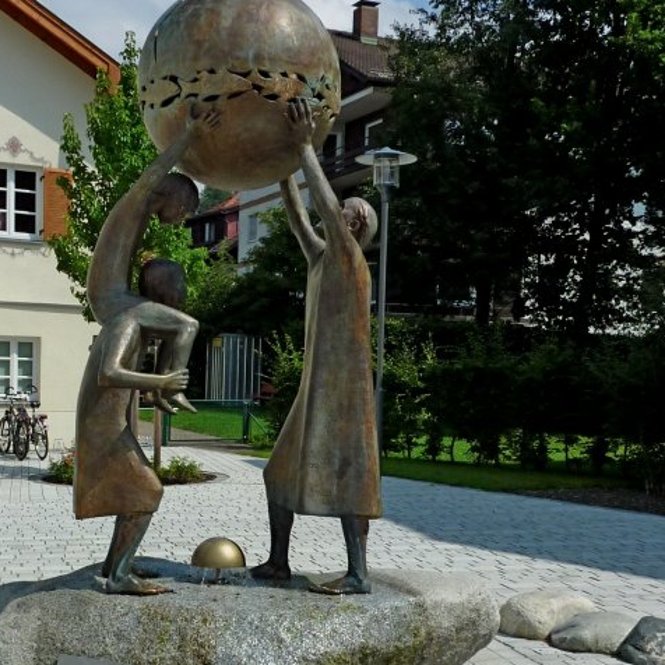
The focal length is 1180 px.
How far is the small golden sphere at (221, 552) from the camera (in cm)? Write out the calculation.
Opposite edges: (190, 559), (244, 555)
Physical size ≈ 28.3 cm
Size in pixels = √((244 - 190)² + (559 - 555)²) = 54 px
Depth = focal length · physical size / size in pixels = 1180 · 28.3 / 54 = 618.4 cm
